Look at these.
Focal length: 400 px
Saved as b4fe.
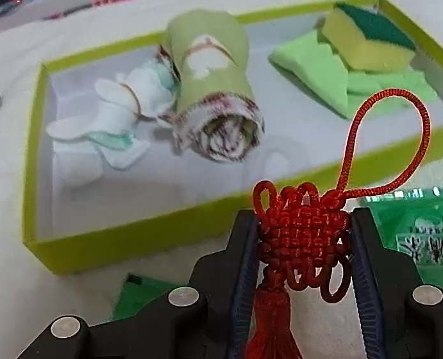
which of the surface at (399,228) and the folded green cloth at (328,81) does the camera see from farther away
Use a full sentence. As for the surface at (399,228) and the folded green cloth at (328,81), the farther away is the folded green cloth at (328,81).
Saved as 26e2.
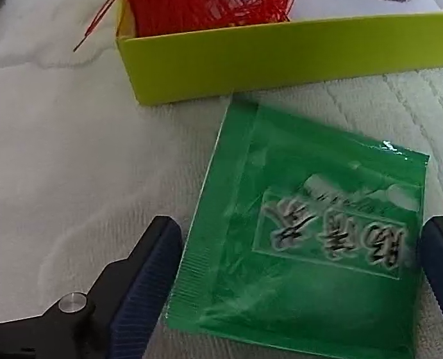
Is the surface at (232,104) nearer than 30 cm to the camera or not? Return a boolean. true
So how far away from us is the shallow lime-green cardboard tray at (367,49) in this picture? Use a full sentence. From where the picture was taken, the shallow lime-green cardboard tray at (367,49) is about 12.8 cm away.
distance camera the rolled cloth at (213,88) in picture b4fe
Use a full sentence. The distance from the camera to the rolled cloth at (213,88) in picture b4fe is 19.5 cm.
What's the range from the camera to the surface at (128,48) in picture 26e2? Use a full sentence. The distance from the camera to the surface at (128,48) in picture 26e2 is 11.7 cm.
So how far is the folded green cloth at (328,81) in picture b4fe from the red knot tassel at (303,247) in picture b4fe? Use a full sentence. The 3D distance between the folded green cloth at (328,81) in picture b4fe and the red knot tassel at (303,247) in picture b4fe comes to 16.2 cm.
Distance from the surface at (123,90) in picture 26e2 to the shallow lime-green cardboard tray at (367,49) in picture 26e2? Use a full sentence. A straight line from the shallow lime-green cardboard tray at (367,49) in picture 26e2 to the surface at (123,90) in picture 26e2 would be 9.5 cm long.
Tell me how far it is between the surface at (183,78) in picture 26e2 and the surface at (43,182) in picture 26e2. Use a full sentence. The surface at (43,182) in picture 26e2 lies at a distance from the surface at (183,78) in picture 26e2 of about 6.4 cm.
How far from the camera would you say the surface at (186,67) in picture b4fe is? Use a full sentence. Along the camera's viewing axis, the surface at (186,67) in picture b4fe is 21.8 cm out.
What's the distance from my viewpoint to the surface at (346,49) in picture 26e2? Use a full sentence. The z-distance from the camera to the surface at (346,49) in picture 26e2 is 12.6 cm.
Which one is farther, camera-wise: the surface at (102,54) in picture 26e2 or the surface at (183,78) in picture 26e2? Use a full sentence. Between the surface at (102,54) in picture 26e2 and the surface at (183,78) in picture 26e2, the more distant from the lens is the surface at (102,54) in picture 26e2.
